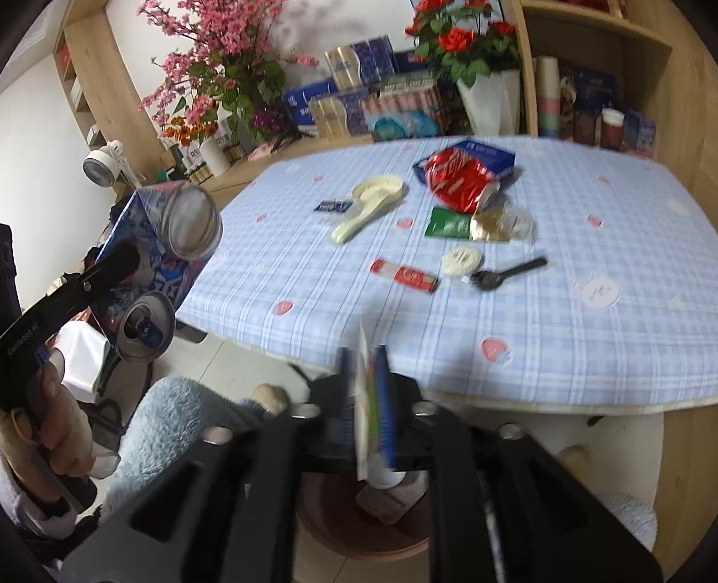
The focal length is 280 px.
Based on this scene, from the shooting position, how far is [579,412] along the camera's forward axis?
18.5cm

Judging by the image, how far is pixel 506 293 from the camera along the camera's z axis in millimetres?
274

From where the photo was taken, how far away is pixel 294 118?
3.288 feet

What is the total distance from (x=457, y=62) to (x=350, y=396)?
65.8 cm

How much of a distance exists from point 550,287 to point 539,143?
44.3 cm

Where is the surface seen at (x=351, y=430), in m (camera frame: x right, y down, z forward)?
(-0.002, 0.040, 0.075)

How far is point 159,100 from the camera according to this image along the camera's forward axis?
0.683 metres

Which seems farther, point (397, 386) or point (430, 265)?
point (430, 265)

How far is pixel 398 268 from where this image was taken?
13.09 inches

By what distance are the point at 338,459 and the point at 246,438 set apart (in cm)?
2.9

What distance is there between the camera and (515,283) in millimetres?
278

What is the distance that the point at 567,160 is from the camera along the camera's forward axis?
40.8 centimetres

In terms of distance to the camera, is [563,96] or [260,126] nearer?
[563,96]

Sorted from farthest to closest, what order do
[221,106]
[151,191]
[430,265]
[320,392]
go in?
[221,106] → [430,265] → [151,191] → [320,392]

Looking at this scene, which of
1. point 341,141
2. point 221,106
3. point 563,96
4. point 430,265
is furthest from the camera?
point 221,106

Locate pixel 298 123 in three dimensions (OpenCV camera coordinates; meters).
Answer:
(-0.256, -0.705, 1.016)

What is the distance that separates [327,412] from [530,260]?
309mm

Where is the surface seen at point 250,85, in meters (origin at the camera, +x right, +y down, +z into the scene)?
(-0.450, -0.845, 0.864)

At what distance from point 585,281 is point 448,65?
53.3cm

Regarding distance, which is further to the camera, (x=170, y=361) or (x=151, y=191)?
(x=170, y=361)

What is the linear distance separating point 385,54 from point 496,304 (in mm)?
818

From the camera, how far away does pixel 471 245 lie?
0.335 meters

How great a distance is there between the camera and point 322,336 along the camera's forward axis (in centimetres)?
31.4
